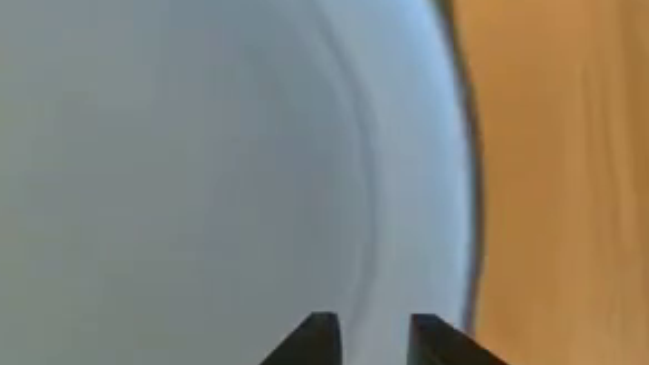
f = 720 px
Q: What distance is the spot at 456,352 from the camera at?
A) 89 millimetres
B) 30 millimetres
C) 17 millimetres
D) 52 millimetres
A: A
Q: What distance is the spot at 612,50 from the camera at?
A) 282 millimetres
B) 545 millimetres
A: A
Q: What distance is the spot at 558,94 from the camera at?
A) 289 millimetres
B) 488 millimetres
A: A
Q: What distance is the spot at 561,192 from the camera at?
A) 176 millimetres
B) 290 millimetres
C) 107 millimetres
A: B
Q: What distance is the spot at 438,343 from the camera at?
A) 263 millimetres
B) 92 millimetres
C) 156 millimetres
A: B
